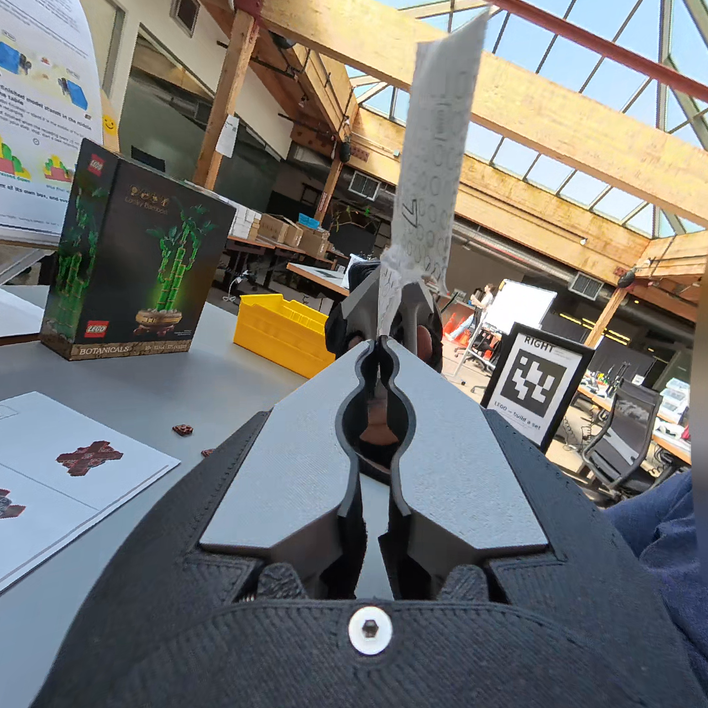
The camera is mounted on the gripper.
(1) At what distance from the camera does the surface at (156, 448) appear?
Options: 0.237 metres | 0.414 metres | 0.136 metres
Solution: 0.414 metres
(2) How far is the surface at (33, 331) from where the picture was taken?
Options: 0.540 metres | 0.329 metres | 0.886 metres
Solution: 0.540 metres
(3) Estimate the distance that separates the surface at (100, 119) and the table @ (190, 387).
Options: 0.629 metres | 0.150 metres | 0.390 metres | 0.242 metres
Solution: 0.390 metres
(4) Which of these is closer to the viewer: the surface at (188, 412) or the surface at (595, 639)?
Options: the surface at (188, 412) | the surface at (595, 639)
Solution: the surface at (595, 639)
